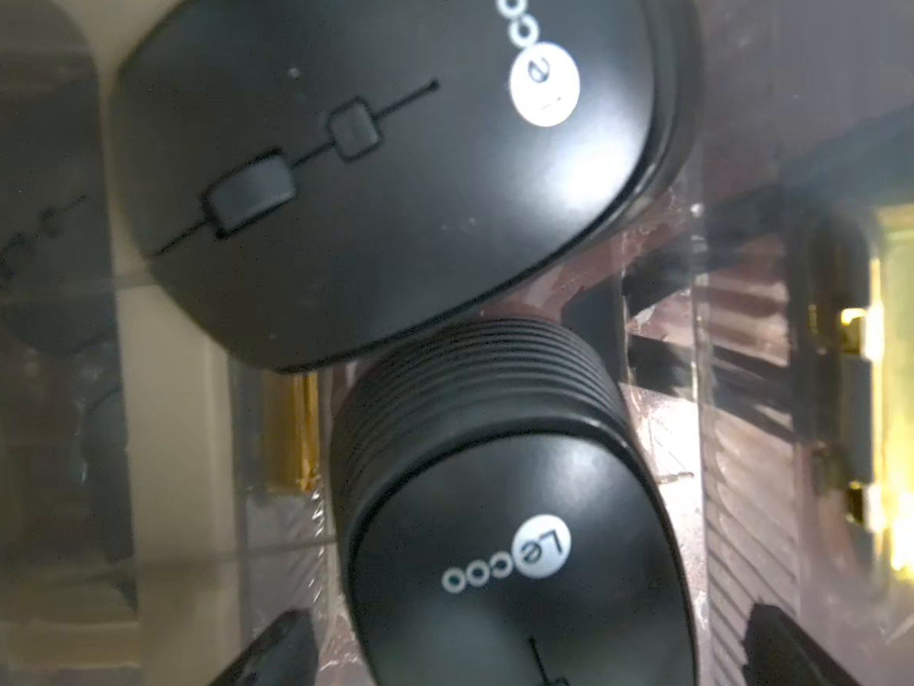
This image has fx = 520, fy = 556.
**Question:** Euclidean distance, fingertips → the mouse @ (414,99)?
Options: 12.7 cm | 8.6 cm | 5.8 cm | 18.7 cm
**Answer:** 8.6 cm

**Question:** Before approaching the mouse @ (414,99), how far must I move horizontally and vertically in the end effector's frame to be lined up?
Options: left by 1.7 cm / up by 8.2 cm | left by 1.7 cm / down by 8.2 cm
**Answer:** left by 1.7 cm / up by 8.2 cm

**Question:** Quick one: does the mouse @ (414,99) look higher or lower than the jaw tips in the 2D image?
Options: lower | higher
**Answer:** higher

